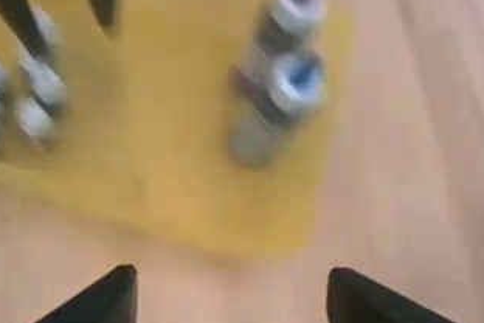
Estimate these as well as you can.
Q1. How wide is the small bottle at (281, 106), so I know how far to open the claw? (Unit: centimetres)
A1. 2.8

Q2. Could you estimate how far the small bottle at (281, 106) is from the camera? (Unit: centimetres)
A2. 28.3

